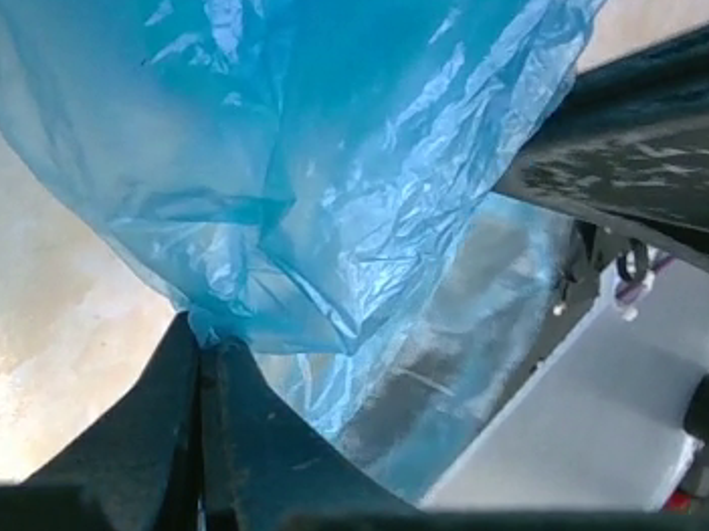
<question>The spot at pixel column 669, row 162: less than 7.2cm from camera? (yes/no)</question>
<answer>No.</answer>
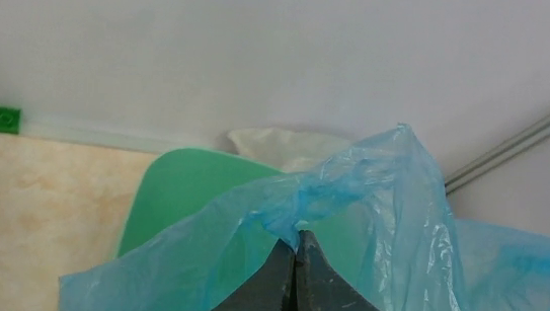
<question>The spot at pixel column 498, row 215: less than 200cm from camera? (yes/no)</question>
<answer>Yes.</answer>
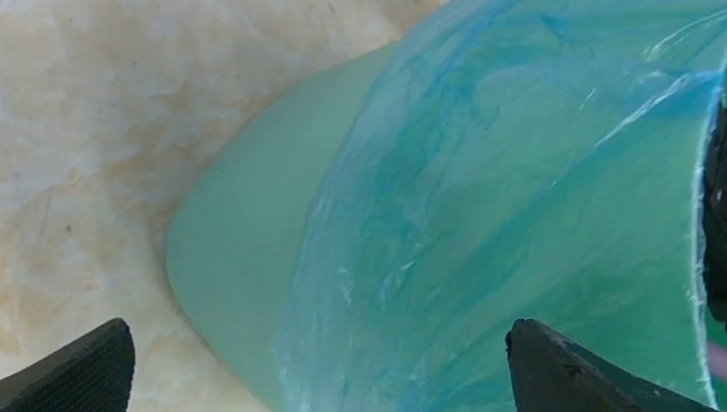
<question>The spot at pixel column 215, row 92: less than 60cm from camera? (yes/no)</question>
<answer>Yes.</answer>
